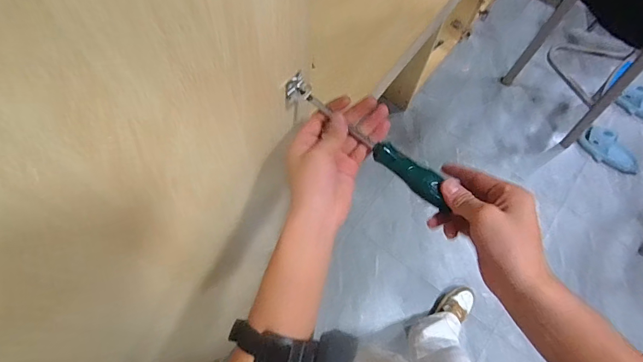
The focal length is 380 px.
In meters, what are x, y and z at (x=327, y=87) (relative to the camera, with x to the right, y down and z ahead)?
(0.013, -0.197, 0.797)

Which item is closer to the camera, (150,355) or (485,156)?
(150,355)

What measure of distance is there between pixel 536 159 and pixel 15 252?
1704mm

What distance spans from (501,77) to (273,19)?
5.502ft

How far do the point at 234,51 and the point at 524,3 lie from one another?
189.3 centimetres

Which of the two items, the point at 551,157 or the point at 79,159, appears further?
the point at 551,157

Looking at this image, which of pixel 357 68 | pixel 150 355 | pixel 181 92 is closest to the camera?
pixel 181 92

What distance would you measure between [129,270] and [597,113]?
5.656ft

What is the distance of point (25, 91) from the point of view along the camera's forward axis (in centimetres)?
17.2

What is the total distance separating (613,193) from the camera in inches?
58.18

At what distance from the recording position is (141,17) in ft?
0.647

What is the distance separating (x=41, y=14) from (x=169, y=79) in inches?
3.40

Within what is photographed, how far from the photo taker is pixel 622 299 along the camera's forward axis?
132.0 cm

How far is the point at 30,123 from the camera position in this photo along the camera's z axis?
7.23 inches

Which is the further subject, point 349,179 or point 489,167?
point 489,167

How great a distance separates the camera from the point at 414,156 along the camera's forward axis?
1587 mm

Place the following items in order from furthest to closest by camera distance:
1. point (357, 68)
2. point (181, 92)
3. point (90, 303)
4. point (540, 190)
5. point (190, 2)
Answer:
point (540, 190)
point (357, 68)
point (90, 303)
point (181, 92)
point (190, 2)

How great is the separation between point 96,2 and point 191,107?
109 millimetres

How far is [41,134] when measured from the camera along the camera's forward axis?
19.2cm

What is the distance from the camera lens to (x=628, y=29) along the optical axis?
0.681 meters

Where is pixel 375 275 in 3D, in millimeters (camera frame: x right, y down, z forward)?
(193, 337, 1342)

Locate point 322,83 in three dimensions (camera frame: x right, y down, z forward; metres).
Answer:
(0.002, -0.206, 0.796)

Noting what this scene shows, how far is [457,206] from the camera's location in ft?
1.163
